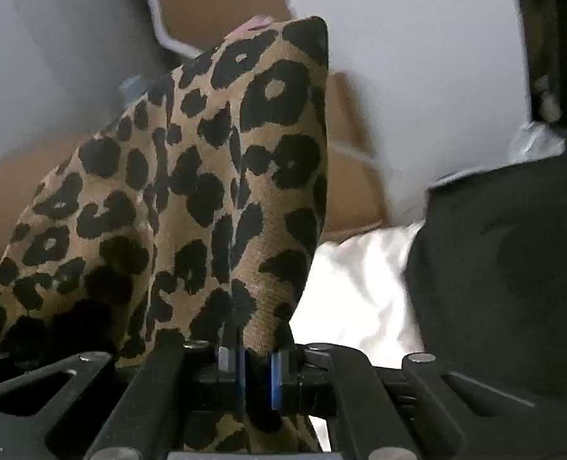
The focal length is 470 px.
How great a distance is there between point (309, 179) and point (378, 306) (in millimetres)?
370

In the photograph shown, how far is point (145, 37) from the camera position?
2.389 feet

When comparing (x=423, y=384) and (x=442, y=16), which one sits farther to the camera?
(x=442, y=16)

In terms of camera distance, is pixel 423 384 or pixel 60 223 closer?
pixel 423 384

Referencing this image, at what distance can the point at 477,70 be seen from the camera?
0.451 metres

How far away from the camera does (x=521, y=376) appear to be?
0.334m

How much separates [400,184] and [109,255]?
16.28 inches

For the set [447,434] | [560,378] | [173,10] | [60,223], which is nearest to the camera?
[447,434]

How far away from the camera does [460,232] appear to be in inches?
18.08

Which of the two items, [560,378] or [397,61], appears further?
[397,61]

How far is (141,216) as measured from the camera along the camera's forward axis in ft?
0.623

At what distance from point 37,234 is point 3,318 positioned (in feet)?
0.151

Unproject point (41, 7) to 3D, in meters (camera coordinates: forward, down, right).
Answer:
(0.534, -0.304, -0.329)

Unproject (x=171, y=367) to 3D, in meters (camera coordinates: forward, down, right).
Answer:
(0.085, 0.026, -0.021)

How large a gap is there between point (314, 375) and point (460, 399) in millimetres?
33

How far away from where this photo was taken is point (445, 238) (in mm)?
466

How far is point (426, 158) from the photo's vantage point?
518 mm

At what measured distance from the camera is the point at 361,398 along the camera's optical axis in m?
0.075

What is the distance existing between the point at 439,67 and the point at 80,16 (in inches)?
19.65

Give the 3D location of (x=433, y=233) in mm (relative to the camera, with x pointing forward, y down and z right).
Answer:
(478, 4, 157)

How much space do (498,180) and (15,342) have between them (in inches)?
18.79

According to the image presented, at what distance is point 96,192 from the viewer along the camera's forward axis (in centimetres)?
19.7

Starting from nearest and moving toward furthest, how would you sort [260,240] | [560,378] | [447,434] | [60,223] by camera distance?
[447,434], [260,240], [60,223], [560,378]
